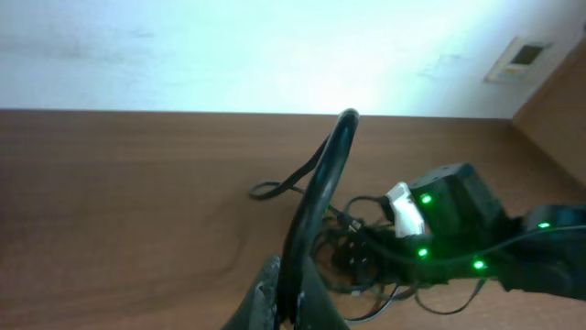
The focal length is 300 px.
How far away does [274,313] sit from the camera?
6.1cm

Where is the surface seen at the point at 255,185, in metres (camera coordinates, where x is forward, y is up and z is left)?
(0.569, -0.038, 0.074)

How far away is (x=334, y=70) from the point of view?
68.9cm

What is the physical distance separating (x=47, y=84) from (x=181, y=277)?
0.456 meters

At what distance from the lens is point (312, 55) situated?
647mm

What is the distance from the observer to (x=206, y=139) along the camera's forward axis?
2.052 feet

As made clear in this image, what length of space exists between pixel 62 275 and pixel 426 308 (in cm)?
53.0

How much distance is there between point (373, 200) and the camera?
23.81 inches

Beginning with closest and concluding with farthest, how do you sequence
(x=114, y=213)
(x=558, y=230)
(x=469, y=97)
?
(x=558, y=230)
(x=114, y=213)
(x=469, y=97)

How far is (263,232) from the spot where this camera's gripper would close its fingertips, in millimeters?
419

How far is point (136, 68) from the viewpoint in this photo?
0.573 m

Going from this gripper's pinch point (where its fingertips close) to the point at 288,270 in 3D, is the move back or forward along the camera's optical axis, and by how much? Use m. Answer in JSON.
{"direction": "back", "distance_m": 0.017}

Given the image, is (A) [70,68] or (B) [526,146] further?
(B) [526,146]

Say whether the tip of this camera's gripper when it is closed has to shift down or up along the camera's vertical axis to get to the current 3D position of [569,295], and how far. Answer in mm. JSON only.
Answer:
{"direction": "down", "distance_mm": 75}

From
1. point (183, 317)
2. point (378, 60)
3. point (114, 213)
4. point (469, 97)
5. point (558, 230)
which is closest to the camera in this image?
point (558, 230)

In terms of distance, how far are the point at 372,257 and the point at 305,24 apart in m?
0.458

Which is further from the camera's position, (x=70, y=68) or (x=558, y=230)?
(x=70, y=68)

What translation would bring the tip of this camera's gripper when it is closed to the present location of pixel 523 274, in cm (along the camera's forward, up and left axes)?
(17.2, -6.5, -20.9)

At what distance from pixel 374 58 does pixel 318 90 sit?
0.150 meters

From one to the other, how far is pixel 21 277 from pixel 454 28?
91.2 centimetres

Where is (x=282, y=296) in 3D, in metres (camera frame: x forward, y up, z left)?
(0.069, -0.031, 0.003)

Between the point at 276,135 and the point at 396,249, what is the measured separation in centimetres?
39.8

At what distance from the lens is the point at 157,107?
647 millimetres

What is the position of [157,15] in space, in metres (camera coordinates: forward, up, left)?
(0.516, 0.263, 0.240)

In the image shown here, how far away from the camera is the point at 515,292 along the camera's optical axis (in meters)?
0.525

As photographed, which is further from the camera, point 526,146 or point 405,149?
point 526,146

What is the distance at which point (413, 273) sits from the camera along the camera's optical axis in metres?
0.356
